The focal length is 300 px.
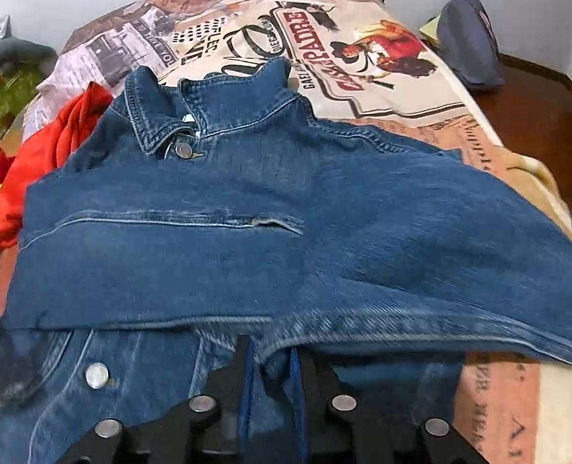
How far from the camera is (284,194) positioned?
231 millimetres

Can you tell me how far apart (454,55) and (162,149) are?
1283 mm

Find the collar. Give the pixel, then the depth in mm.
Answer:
(149, 117), 246 mm

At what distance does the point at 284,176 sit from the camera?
0.242 m

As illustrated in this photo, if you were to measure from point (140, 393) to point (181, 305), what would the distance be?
0.060 metres

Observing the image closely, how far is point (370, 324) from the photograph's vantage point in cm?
9.8

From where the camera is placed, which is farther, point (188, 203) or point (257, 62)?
point (257, 62)

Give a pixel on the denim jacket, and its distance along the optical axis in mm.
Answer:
[226,221], 217 mm

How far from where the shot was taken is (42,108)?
1.550 ft

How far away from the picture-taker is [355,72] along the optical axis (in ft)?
1.208

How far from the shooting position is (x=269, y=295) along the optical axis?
0.179 m

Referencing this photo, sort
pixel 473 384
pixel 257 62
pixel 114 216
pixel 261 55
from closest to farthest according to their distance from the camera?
pixel 473 384 < pixel 114 216 < pixel 257 62 < pixel 261 55

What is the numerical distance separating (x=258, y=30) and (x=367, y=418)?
1.656ft

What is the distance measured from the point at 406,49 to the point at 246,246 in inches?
16.24

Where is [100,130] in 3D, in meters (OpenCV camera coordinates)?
(-0.185, -0.111, 0.255)

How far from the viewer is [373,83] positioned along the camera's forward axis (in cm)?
34.6

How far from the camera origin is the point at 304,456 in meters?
0.058

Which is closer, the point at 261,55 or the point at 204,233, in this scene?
the point at 204,233

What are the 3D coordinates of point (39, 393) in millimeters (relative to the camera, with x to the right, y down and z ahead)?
(-166, 103, 130)
